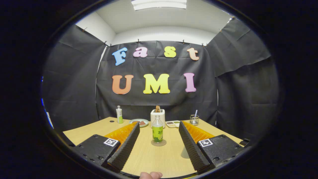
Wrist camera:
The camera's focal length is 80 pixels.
### Which is closer: the surface at (151,35), the surface at (120,132)?
The surface at (120,132).

### Let me know how far beyond the plate at pixel (146,123) the surface at (129,41) sits along the viewing direction. In centimetres, please.
36.2 centimetres.

### The round coaster at pixel (159,144) closer than 70 centimetres to the lens? (yes/no)
Yes.

### Which object lies further away from the lens, the juice bottle at pixel (157,129) or the surface at (187,59)?
The surface at (187,59).

### The surface at (129,114) is how far from the camera? In centimetres, please.
89.6 centimetres.

### Compute the depth of the surface at (152,49) in camera coordinates. In centimetres, please.
100.4 centimetres.

### Tell me the distance between the camera and the surface at (152,149). In centimetres, please.
30.4 centimetres.

